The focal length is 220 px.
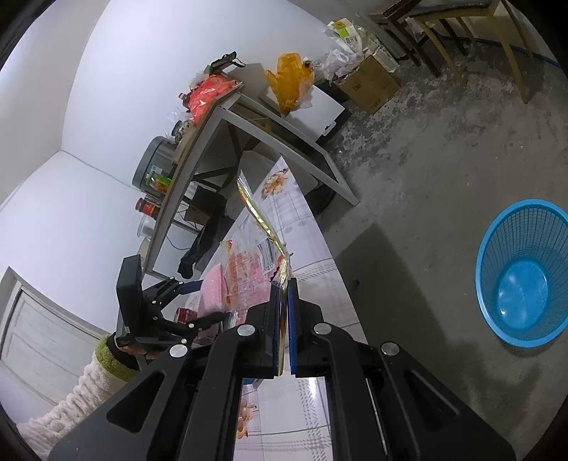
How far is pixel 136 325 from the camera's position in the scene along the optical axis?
22.0 cm

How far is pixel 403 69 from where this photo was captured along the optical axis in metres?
0.973

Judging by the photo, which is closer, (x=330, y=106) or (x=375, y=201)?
(x=375, y=201)

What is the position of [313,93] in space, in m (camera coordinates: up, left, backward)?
(1.002, -0.232, -1.306)

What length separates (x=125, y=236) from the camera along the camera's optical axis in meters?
1.824

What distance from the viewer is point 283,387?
0.618ft

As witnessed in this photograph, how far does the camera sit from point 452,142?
23.16 inches

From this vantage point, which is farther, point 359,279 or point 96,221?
point 96,221

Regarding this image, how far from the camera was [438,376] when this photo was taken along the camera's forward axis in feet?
1.189

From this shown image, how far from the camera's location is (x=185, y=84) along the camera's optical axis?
5.009ft

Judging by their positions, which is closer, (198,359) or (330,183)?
(198,359)

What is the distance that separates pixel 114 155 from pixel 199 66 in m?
1.427

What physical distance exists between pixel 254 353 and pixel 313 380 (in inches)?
5.65

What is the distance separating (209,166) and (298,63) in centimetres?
114.9

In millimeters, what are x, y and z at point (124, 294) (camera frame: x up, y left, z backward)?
(-73, 188, -203)

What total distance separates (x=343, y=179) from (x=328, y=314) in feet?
3.247

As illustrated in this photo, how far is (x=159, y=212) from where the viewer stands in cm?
85.9
